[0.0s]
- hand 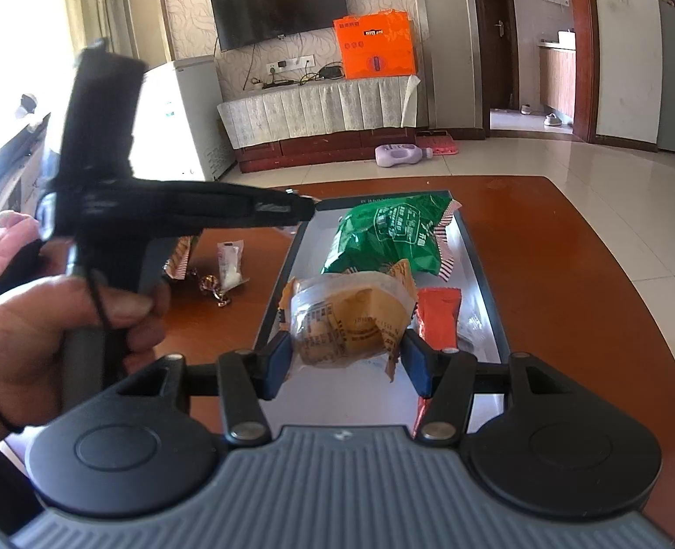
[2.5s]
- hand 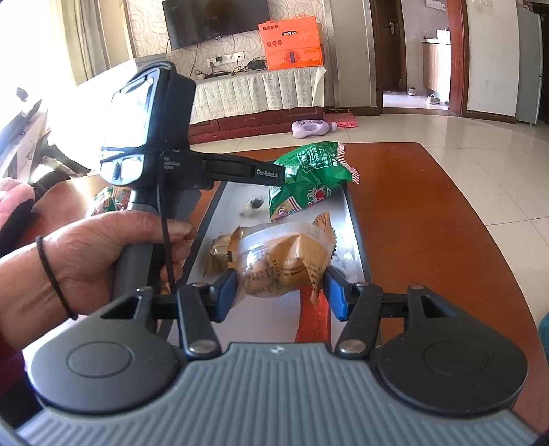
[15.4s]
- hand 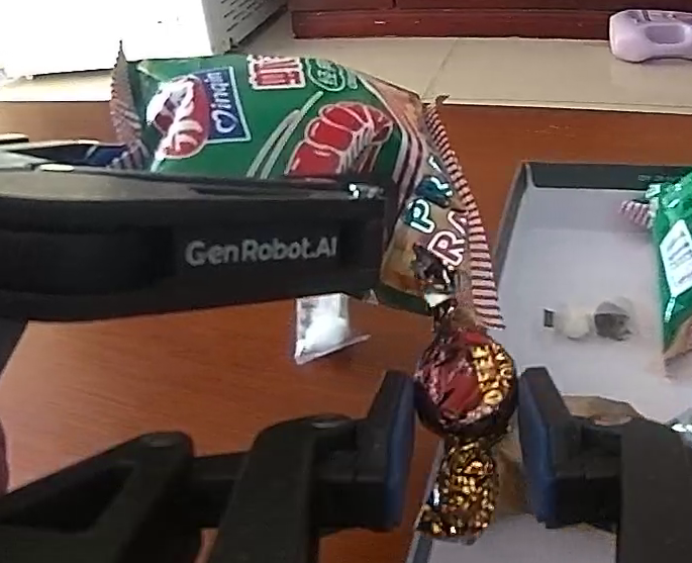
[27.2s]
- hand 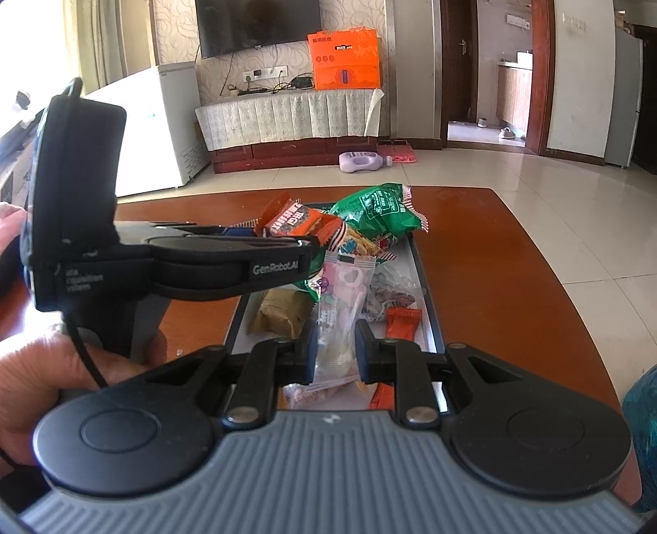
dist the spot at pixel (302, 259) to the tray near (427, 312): 148 mm
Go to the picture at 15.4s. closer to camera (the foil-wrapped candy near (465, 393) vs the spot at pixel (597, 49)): the foil-wrapped candy near (465, 393)
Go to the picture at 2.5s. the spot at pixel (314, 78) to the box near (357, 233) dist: 1651 mm
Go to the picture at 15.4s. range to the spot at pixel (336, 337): 335 mm
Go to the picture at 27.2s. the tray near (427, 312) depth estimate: 248 mm
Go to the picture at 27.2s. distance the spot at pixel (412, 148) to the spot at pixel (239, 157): 1260 mm
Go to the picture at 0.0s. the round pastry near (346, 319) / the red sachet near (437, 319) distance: 104 mm
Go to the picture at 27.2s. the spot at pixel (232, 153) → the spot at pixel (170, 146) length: 440 mm
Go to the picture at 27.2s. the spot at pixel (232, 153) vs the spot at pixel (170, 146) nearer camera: the spot at pixel (170, 146)
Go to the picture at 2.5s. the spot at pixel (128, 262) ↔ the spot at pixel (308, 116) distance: 1826 mm
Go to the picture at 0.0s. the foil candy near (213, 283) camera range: 334 mm
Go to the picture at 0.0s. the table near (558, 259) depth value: 285 mm
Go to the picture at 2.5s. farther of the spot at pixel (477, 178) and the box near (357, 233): the spot at pixel (477, 178)
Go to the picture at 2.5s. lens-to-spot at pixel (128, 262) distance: 152 mm
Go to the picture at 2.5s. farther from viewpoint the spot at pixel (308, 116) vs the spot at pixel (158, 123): the spot at pixel (308, 116)
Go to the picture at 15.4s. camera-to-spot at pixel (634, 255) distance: 348 mm
